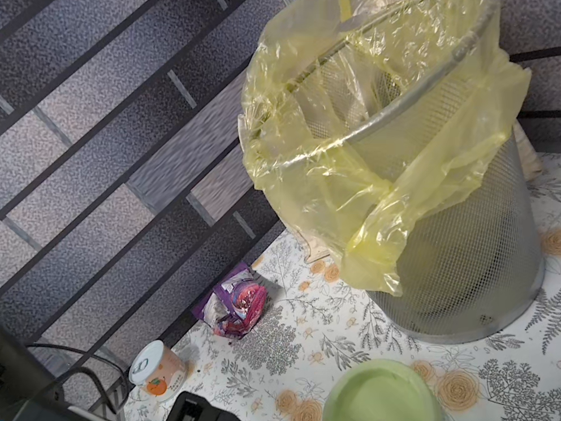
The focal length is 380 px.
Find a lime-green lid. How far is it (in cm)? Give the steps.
Position in the image: (382, 395)
Endpoints: (323, 417), (442, 416)
Size in pixels = sqrt((442 - 323)^2 + (417 - 416)^2) = 119 px
Actual size: about 8.0 cm
Depth = focal length * actual size / size in pixels = 380 * 8.0 / 119 = 25.5 cm
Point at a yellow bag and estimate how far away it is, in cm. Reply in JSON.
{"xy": [385, 89], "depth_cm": 44.1}
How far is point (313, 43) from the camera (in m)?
0.421
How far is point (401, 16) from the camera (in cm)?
39.1
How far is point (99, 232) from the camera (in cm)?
67.4
